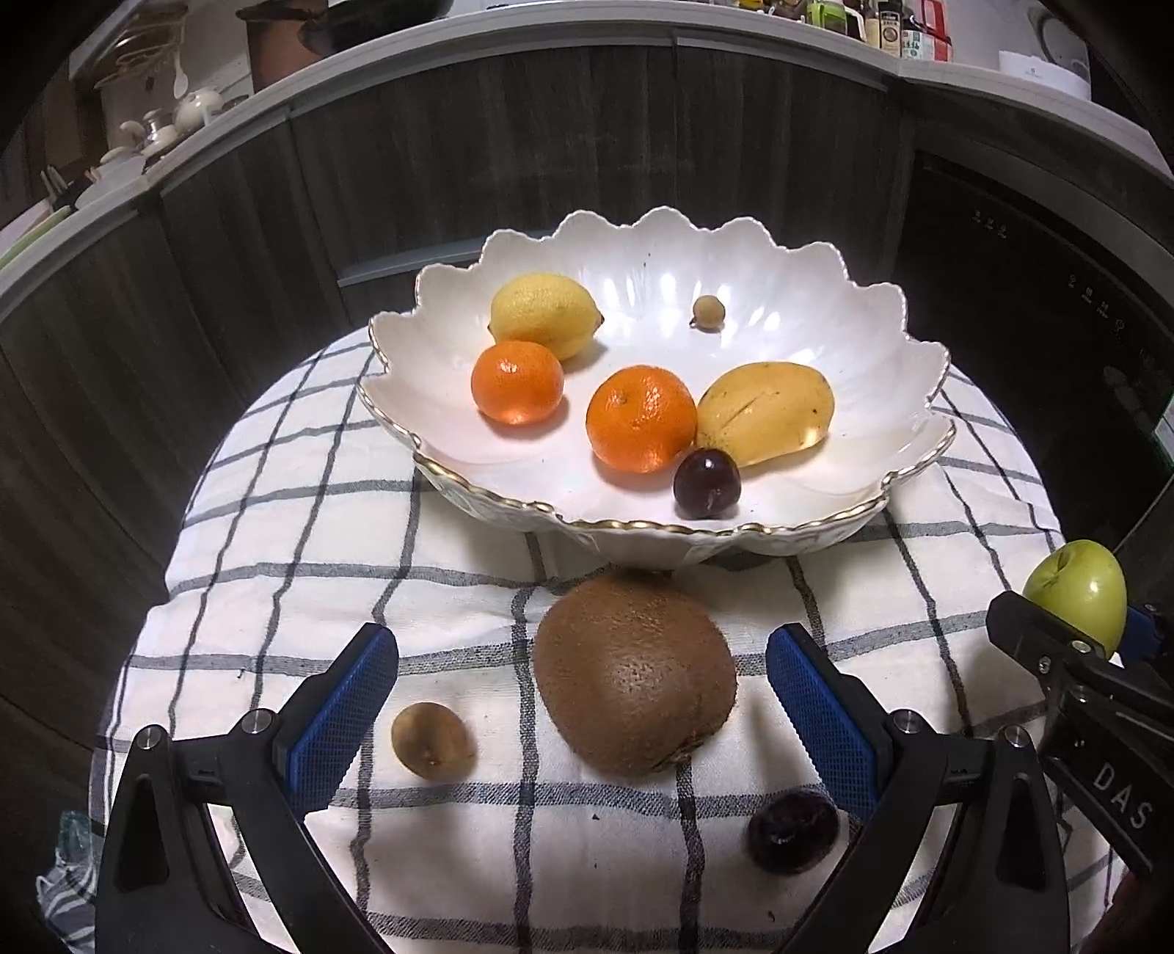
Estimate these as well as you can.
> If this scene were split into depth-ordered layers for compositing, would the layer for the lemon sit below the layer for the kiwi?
Yes.
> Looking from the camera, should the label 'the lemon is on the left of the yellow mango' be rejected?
No.
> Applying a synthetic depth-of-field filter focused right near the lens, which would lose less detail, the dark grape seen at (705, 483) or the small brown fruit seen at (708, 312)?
The dark grape.
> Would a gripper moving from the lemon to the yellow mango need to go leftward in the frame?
No.
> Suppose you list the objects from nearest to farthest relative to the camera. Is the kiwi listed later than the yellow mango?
No.
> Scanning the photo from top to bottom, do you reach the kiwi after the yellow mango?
Yes.
